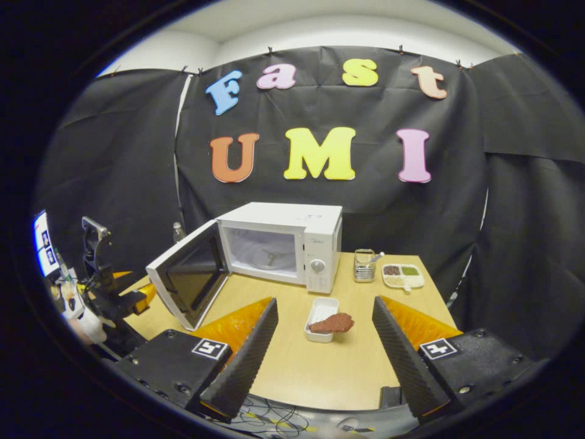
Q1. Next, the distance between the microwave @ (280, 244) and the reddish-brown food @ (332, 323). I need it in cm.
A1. About 48.5 cm, straight-line.

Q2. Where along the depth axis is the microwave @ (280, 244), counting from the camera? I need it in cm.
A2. It's 81.1 cm away.

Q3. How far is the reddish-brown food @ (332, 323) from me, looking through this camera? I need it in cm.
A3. Roughly 36.6 cm from the viewpoint.

